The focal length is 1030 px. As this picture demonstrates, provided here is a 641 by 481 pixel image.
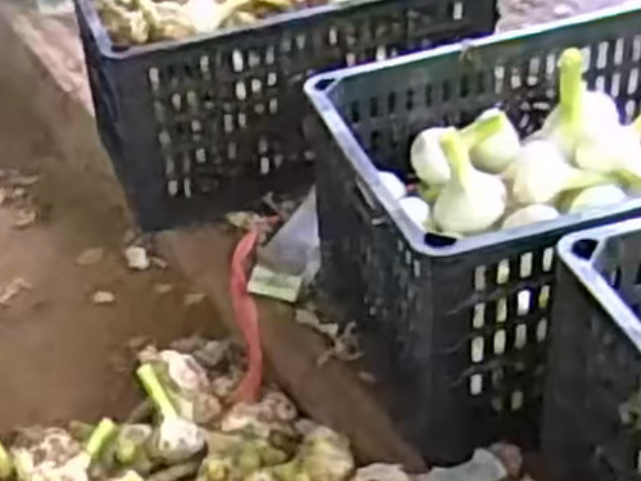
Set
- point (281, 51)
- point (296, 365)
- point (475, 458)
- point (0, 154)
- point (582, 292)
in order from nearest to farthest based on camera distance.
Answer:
point (582, 292) → point (475, 458) → point (296, 365) → point (281, 51) → point (0, 154)

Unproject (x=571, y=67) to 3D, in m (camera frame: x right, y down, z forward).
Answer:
(0.228, -0.157, 0.978)

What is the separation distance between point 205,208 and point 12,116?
2.660 feet

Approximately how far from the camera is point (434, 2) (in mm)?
1226

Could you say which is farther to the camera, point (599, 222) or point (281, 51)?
point (281, 51)

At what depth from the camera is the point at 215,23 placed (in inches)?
46.58

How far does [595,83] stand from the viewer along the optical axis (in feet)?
3.67

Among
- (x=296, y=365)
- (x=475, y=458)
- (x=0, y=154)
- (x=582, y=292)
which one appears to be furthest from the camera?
(x=0, y=154)

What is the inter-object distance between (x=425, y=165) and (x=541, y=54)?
0.17m

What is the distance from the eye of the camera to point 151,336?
125.9cm

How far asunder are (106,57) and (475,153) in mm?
408

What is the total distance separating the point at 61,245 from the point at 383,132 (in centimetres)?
62.4

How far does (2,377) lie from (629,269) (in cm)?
74.3

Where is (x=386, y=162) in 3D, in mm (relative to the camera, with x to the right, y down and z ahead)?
(67, -79, 1071)

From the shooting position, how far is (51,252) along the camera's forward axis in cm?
145.7

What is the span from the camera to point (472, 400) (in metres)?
0.88

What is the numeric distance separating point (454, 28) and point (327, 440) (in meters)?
0.57

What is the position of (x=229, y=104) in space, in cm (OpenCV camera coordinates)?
(-10.6, -15.8, 120.2)

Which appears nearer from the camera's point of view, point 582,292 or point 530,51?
point 582,292

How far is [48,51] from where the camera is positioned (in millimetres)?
1790

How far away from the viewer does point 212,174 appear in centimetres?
125.2

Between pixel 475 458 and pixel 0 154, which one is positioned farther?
pixel 0 154

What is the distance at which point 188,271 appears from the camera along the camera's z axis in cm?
132.3
